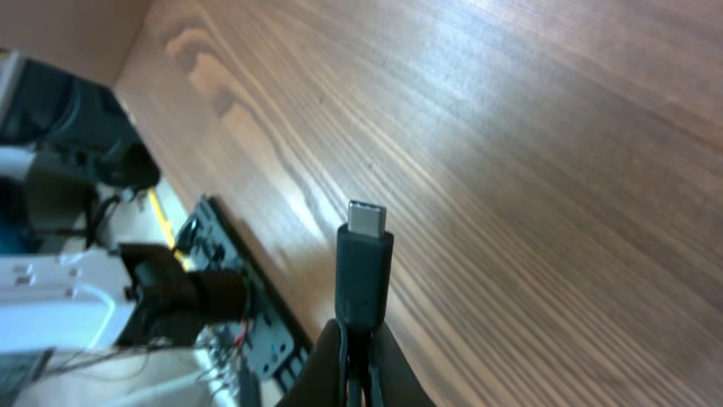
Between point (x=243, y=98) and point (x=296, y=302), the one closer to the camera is point (x=296, y=302).
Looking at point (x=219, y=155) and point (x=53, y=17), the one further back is point (x=53, y=17).
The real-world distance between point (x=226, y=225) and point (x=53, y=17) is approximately fifty centimetres.
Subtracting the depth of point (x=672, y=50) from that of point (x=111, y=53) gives forty-three centimetres.
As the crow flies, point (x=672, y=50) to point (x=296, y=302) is thirty-nine centimetres.
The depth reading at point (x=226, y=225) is forty-seven centimetres.
